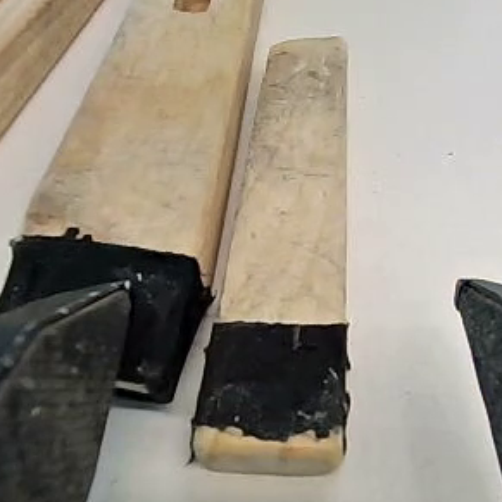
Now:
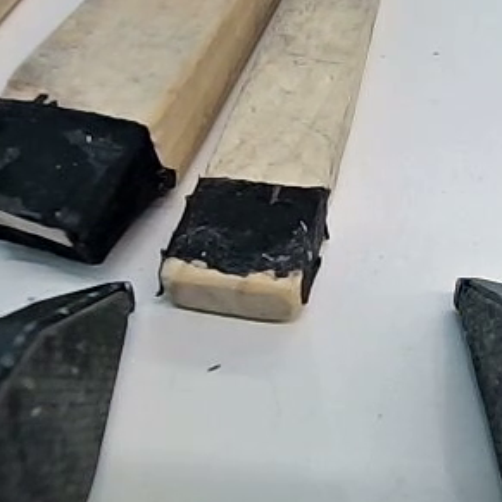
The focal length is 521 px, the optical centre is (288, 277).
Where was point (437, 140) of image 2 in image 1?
[459, 252]
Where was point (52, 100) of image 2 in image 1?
[85, 235]
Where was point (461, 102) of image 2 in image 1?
[481, 210]
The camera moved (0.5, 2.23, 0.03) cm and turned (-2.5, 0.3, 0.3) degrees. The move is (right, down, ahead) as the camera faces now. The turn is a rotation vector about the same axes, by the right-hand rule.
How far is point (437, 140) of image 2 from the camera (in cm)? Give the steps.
Match in image 1: (459, 252)
Lens distortion: small
Without the rotation = (459, 252) rotated by (2.5, -0.3, -0.3) degrees = (456, 228)
Disparity in y = 228 - 140 = 88 px
Pixels from centre = 228 - 277 = -49 px
Depth = (focal length * move down - pixels from centre * move ahead) / disparity = (521 * 2.23 - (-49) * 0.03) / 88 = (1161.83 - (-1.47)) / 88 = 1163.3 / 88 = 13.2 cm
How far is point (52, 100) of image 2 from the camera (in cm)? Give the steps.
Match in image 1: (85, 235)
Lens distortion: small
Without the rotation = (85, 235) rotated by (2.5, -0.3, -0.3) degrees = (81, 213)
Disparity in y = 213 - 100 = 113 px
Pixels from centre = 213 - 277 = -64 px
Depth = (focal length * move down - pixels from centre * move ahead) / disparity = (521 * 2.23 - (-64) * 0.03) / 113 = (1161.83 - (-1.92)) / 113 = 1163.75 / 113 = 10.3 cm
